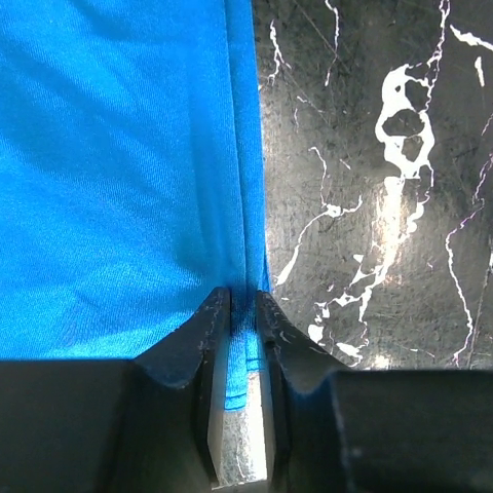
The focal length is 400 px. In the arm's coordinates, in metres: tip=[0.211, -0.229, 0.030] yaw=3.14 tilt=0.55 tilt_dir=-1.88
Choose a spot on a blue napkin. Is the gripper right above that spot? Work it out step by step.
Blue napkin: at (91, 189)
Where the gripper would land: (241, 294)
Offset right in the image ≈ -0.053 m
Offset up in the image ≈ 0.040 m
Image right, in the arm's axes = (cos(yaw), sin(yaw)) = (cos(3.14), sin(3.14)) = (-1.000, 0.002)
Image up, in the arm's axes = (-sin(yaw), cos(yaw)) = (-0.002, -1.000)
Move = offset right * image right + offset up * image up = -0.053 * (-1.000, 0.002) + 0.040 * (-0.002, -1.000) = (0.053, -0.040) m
Goal = tip + move = (0.211, -0.229) + (0.053, -0.040) = (0.264, -0.269) m
Length of the move = sqrt(0.053^2 + (-0.040)^2) = 0.066 m
Lined up (within 0.02 m)? 0.066 >= 0.02, so no
